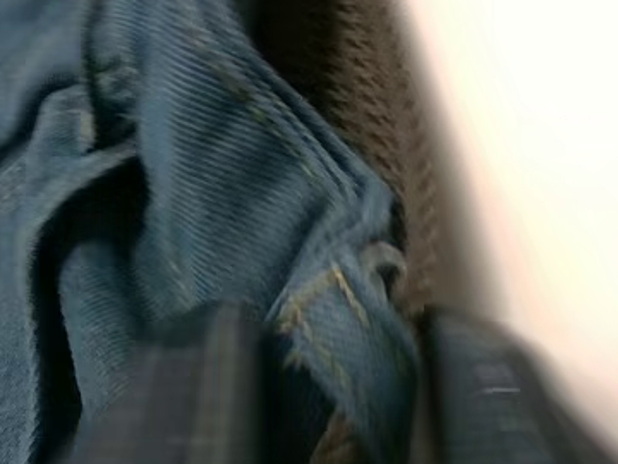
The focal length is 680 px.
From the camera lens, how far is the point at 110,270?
0.383 ft

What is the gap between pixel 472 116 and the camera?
0.480 ft

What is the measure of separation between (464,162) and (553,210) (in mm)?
23

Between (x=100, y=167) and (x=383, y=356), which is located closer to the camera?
(x=383, y=356)

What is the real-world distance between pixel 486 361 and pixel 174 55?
0.072m

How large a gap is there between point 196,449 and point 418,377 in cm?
3.3

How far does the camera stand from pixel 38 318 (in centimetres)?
11.9

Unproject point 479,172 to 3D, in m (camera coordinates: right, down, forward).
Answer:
(0.034, -0.012, 0.138)

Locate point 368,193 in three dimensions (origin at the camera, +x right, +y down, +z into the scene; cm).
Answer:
(0.8, -0.5, 9.9)

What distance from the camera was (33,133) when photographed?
0.490 ft

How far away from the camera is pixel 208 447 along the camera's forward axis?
60 mm

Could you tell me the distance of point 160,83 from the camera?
0.377 ft

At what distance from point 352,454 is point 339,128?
0.189 ft

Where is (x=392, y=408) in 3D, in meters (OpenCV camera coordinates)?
(0.010, 0.020, 0.077)

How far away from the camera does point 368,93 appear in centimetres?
11.8

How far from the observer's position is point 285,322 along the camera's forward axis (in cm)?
8.5

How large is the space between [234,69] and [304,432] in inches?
2.41

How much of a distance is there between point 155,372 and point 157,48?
6.6cm

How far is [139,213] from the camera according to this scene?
122 millimetres
